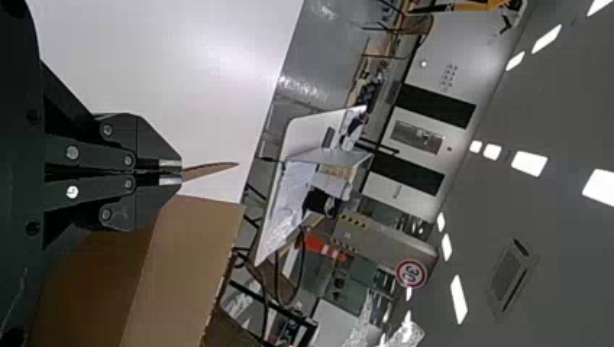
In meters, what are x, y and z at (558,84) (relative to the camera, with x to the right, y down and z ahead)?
(3.757, -1.319, 4.646)

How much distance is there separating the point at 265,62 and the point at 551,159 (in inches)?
181.29

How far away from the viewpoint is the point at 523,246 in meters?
3.635

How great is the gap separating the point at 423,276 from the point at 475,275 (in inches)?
32.96

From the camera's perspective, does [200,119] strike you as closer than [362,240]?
Yes

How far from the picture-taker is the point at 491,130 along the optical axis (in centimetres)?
738.0

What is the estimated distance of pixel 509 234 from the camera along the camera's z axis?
4147 mm

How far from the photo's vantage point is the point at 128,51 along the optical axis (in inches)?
11.83

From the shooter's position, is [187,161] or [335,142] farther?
[335,142]

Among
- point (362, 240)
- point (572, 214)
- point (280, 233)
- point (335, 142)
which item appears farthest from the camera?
point (362, 240)

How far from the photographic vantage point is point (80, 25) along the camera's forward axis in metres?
0.255

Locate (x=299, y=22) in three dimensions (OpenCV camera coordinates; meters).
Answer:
(-0.063, -1.136, 2.358)

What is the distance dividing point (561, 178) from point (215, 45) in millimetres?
4251

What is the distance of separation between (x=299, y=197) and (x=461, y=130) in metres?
9.071

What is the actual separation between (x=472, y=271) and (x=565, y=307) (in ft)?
8.049

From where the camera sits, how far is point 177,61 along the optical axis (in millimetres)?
357

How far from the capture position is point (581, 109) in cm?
368.0

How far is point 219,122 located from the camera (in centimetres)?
47.0

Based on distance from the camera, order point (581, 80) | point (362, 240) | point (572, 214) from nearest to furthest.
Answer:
point (572, 214)
point (581, 80)
point (362, 240)

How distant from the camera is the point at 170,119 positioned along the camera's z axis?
14.98 inches

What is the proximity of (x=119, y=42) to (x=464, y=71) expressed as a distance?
1008.3 cm

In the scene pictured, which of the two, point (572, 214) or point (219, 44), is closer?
point (219, 44)

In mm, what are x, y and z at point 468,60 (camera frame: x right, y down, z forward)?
(4533, -3172, 8757)
